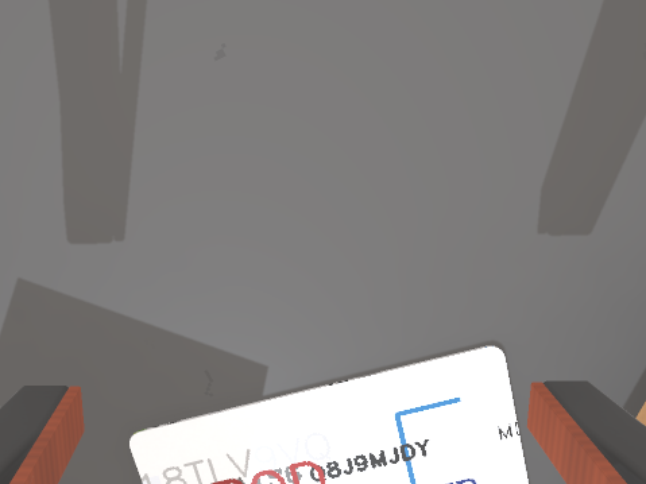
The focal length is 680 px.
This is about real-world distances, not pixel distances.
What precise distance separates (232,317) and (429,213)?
4.7cm

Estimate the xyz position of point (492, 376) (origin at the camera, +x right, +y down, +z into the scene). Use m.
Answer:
(0.037, 0.030, 0.153)

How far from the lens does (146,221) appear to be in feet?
0.453

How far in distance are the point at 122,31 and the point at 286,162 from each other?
0.041 m

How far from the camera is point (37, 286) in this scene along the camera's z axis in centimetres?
14.0

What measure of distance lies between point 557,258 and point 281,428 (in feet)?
0.232

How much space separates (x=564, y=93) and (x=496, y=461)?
0.083m

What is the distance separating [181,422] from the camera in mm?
150

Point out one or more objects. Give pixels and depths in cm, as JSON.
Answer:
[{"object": "card", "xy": [349, 471], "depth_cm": 15.7}]

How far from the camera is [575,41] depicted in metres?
0.136

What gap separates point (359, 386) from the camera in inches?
5.94

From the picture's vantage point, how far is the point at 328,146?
0.450 ft

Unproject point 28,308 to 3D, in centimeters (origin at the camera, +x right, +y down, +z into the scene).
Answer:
(-6.3, 1.4, 14.1)

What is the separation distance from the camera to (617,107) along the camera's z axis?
0.140 meters

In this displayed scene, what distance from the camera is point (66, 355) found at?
145 millimetres
